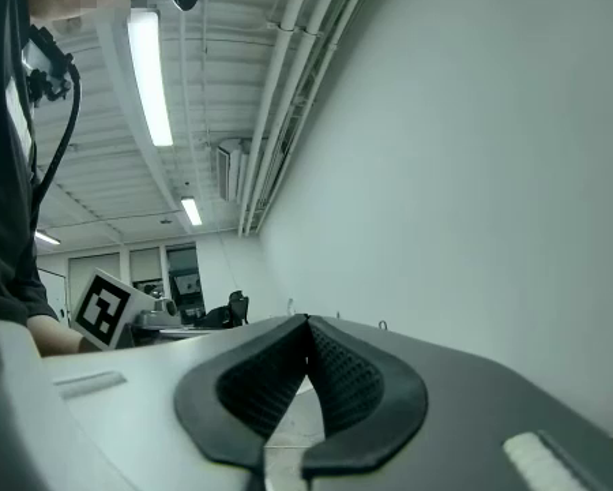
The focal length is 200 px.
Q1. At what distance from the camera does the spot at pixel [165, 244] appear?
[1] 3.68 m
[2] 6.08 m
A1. 1

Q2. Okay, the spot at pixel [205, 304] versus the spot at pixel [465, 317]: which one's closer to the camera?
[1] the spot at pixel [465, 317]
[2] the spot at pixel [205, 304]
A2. 1

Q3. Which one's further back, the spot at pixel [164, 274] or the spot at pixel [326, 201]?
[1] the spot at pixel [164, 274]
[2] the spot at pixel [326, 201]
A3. 1

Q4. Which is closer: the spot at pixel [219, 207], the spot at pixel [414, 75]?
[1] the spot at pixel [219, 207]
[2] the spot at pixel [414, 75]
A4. 2

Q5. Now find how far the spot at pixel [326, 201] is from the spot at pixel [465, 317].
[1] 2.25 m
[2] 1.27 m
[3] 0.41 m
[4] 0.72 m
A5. 2

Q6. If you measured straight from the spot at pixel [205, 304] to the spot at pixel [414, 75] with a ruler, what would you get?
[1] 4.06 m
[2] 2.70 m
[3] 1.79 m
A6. 1

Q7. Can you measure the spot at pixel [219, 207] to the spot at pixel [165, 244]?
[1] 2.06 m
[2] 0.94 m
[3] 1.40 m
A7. 3

